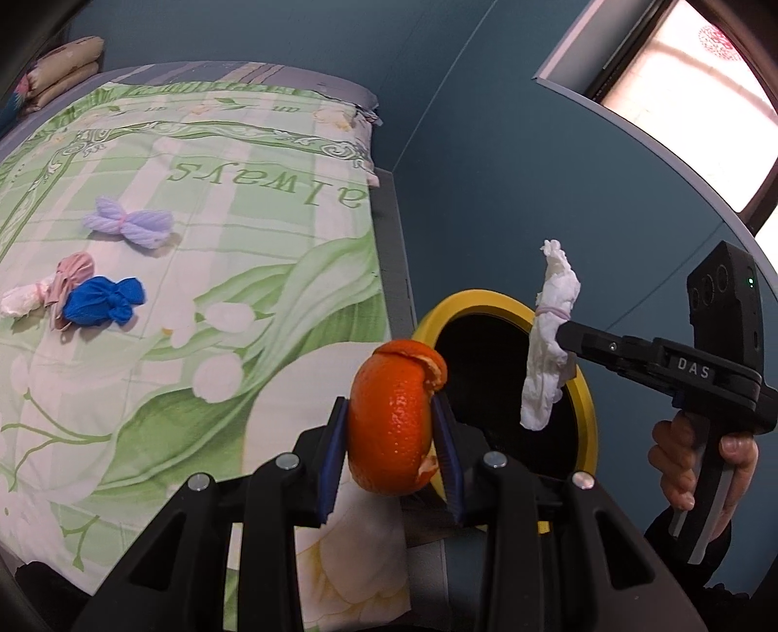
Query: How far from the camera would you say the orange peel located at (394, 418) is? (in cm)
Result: 9 centimetres
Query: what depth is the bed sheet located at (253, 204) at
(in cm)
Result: 36 centimetres
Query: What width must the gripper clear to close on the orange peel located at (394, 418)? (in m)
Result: 0.03 metres
